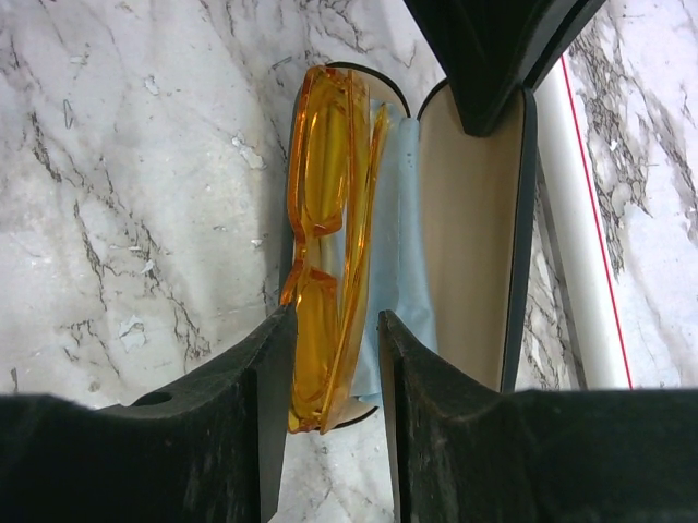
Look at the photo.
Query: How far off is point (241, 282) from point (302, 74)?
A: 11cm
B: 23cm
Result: A
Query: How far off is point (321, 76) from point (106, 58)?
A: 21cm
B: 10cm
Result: B
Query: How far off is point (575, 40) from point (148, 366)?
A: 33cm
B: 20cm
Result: A
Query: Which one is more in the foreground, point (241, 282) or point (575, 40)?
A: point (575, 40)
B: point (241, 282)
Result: B
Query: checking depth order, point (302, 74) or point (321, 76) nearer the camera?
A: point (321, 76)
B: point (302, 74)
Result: A
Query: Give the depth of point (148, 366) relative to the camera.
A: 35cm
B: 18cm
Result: B
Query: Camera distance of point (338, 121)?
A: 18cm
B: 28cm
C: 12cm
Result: A
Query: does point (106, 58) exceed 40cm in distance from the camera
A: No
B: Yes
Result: A
